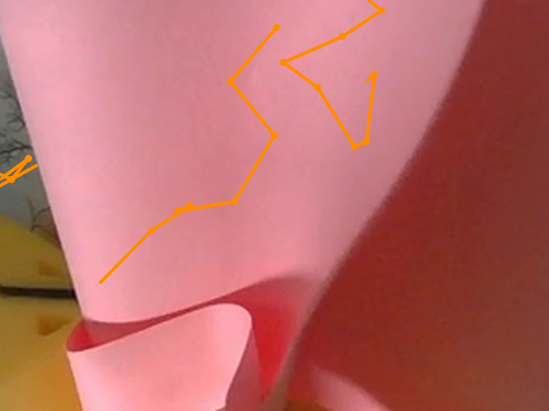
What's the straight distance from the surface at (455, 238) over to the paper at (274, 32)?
roughly 3.0 centimeters

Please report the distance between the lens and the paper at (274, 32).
That's 8.1 centimeters.

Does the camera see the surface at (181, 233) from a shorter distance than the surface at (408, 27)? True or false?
False

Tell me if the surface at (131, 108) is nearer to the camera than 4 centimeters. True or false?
False

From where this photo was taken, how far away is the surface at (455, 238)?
8.0 centimeters from the camera.

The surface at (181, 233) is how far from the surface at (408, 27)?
Close to 4.0 centimeters.

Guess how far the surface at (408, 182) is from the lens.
That's 8.0 centimeters.

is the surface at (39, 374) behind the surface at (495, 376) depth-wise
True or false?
True

